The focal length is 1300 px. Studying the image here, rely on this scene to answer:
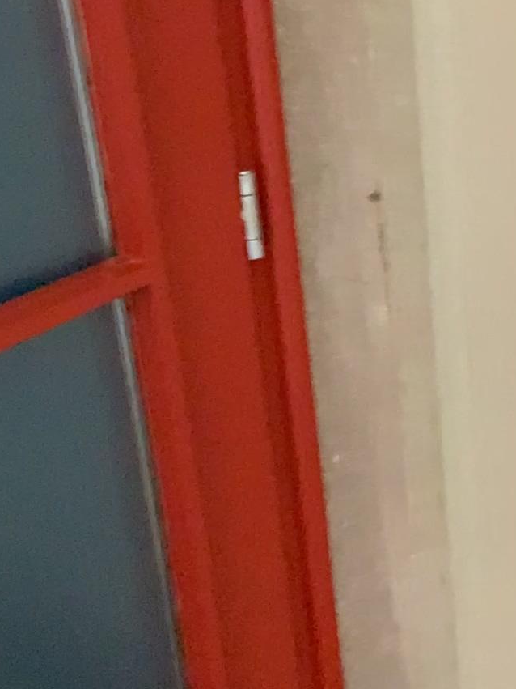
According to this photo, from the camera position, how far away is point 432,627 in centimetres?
156

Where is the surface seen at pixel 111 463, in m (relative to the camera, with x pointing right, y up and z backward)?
(-0.14, -0.11, -1.26)

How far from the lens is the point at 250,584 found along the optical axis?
140 cm

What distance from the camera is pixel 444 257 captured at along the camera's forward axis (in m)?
1.38

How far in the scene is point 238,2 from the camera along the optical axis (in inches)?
46.8

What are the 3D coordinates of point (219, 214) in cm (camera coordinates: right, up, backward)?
(-4, 12, -123)

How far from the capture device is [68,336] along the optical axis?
1.19 metres

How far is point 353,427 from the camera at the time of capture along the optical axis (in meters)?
1.34

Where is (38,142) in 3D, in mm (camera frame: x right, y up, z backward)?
(-186, 172, -1110)

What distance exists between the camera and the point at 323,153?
1219mm

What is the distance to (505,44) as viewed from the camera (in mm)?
1216

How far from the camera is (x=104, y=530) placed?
4.16ft
